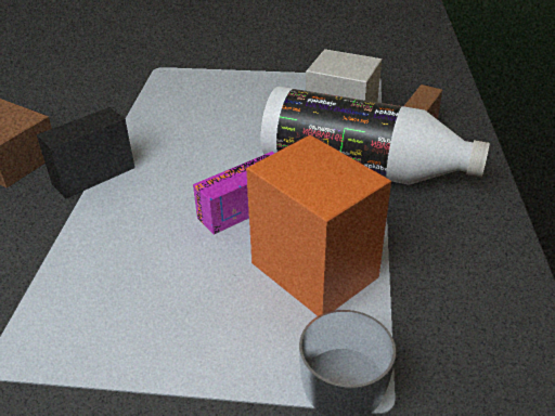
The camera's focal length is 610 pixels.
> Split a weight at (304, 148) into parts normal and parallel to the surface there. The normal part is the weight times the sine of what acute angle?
90 deg.
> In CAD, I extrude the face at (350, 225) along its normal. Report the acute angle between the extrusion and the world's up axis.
90 deg.
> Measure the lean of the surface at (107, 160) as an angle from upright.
0 deg.
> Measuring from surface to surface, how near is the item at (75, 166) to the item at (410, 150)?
0.12 metres.
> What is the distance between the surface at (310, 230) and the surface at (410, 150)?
0.16 metres.
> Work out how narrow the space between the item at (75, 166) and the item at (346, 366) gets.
0.27 metres.
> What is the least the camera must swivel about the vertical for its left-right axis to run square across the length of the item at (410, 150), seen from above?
69 deg.
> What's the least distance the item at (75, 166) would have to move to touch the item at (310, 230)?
0.17 metres.
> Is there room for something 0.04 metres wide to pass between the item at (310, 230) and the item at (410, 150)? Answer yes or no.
Yes.
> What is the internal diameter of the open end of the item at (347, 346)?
0.05 metres.
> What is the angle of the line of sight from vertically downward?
51 deg.
